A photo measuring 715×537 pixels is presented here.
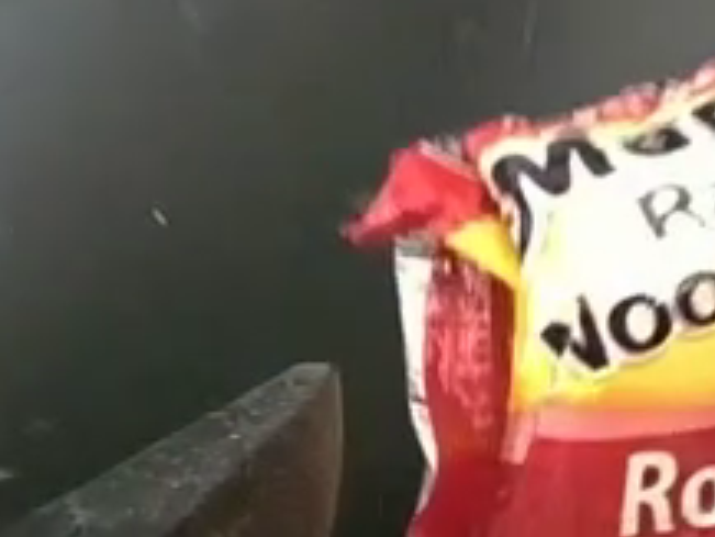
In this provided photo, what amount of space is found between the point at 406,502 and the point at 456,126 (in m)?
0.058

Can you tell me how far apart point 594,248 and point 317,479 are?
0.046 m

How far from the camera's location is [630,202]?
0.412 ft

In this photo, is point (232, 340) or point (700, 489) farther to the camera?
point (232, 340)

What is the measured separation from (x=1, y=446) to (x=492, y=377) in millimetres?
86

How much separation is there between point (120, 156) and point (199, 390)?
0.040 meters

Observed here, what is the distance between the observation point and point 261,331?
0.556 ft

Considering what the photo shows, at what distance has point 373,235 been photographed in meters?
0.167

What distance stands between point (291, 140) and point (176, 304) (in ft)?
0.102

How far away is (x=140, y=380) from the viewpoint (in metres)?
0.173

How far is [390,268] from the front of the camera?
166 millimetres

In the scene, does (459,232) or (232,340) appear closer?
(459,232)

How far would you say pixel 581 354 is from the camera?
12.4cm

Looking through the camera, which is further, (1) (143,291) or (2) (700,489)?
(1) (143,291)

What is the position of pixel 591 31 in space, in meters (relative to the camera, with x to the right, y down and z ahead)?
(0.037, -0.037, 0.164)

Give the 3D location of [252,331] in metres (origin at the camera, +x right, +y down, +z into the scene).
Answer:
(-0.015, 0.009, 0.170)

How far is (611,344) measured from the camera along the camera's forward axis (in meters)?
0.123

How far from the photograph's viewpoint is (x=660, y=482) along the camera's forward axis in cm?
11.9

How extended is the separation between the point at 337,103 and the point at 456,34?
0.022m

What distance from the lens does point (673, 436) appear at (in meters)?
0.119

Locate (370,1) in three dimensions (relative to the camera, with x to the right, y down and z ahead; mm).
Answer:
(3, -43, 173)
